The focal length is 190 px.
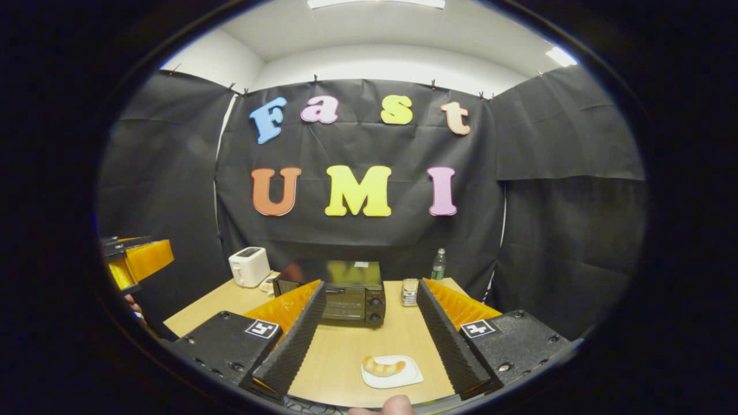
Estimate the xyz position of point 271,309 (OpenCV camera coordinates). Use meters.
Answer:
(-0.061, 0.069, 0.088)

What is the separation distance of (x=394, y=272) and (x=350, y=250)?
28.5cm

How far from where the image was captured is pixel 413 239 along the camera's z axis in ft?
3.240

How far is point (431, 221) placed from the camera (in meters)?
0.991

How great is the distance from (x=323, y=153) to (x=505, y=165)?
1.153 m

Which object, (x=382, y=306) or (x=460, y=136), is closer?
(x=382, y=306)

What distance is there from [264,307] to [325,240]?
919mm

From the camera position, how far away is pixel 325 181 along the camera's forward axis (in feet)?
3.237

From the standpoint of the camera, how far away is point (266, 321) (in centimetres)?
7.3

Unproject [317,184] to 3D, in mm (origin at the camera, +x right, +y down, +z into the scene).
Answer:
(-287, -168, 981)

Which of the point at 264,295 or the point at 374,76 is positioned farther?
the point at 374,76

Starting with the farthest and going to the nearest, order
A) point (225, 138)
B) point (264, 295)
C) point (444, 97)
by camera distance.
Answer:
point (444, 97) > point (225, 138) > point (264, 295)

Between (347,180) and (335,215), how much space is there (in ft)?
0.744

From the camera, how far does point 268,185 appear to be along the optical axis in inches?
37.18

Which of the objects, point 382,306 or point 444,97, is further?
point 444,97

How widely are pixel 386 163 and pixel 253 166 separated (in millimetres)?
794

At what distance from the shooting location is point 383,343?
1.330 ft

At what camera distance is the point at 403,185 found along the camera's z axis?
100.8 cm

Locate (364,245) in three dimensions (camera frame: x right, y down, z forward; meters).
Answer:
(-0.030, 0.208, 0.983)

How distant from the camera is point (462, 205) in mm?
1007

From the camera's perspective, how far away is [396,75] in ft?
3.160

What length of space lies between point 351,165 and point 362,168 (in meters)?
0.065

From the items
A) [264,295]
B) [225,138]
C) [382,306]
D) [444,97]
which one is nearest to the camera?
[382,306]
